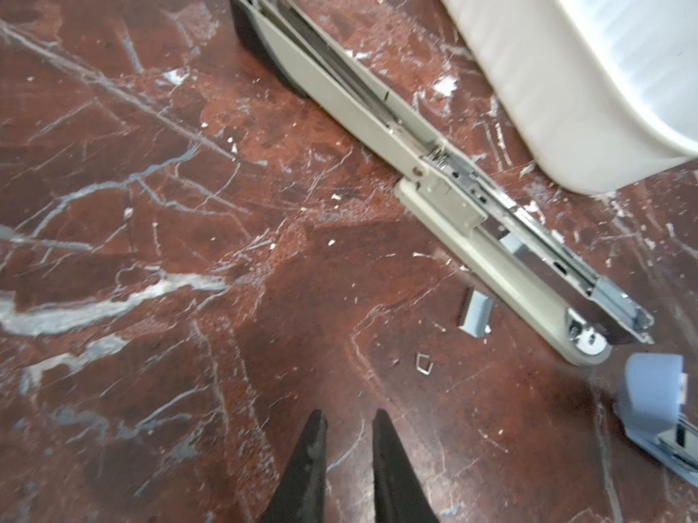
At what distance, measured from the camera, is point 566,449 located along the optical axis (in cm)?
15.7

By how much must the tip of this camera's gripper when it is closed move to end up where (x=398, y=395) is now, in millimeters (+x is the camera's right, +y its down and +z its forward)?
(25, 11, 51)

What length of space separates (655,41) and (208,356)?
377 millimetres

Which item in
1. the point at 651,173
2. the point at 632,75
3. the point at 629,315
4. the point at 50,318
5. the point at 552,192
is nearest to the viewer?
the point at 50,318

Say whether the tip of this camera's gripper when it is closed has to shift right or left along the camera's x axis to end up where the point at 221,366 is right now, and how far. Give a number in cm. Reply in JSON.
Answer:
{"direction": "left", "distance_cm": 5.7}

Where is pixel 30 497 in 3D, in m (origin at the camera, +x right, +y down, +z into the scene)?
(-0.116, 0.081, 0.108)

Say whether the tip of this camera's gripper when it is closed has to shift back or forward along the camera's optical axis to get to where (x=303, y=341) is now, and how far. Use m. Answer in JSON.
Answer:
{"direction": "forward", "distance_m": 0.048}

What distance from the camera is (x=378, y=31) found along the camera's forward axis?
0.684ft

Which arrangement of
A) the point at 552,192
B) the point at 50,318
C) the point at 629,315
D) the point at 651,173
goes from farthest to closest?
the point at 552,192, the point at 651,173, the point at 629,315, the point at 50,318

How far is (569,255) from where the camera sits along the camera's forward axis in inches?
6.12

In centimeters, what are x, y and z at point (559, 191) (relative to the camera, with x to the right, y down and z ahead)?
(14.8, -4.6, 20.6)

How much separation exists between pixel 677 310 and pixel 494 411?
0.529ft

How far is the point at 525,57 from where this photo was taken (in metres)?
0.18

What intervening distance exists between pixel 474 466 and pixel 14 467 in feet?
0.62

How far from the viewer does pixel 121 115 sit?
152 millimetres

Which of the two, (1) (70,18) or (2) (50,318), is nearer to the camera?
(2) (50,318)

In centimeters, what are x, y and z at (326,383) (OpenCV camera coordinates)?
(-1.1, 5.4, 14.0)

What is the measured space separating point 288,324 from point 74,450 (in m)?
0.09

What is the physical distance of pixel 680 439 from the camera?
15.4 cm

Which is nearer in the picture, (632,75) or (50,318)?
(50,318)

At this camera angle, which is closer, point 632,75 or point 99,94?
point 99,94

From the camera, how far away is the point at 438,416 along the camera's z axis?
0.482 ft

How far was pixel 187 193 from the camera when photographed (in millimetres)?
149

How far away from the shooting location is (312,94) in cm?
16.8

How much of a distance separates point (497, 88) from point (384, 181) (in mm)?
114

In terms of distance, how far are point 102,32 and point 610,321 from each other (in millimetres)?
306

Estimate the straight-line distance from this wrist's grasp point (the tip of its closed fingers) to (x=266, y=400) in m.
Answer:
0.05
